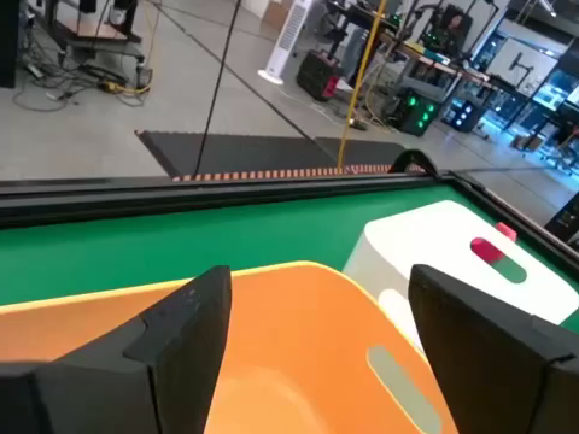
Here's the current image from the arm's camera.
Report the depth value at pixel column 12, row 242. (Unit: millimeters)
~236 mm.
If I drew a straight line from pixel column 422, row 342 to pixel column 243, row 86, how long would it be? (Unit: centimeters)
~363.1 cm.
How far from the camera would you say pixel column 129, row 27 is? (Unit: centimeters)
~275.4 cm.
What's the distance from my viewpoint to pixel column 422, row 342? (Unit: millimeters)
~99 mm.
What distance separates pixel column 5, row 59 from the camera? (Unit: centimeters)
~189.2 cm.
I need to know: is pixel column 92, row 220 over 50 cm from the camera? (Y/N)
N.
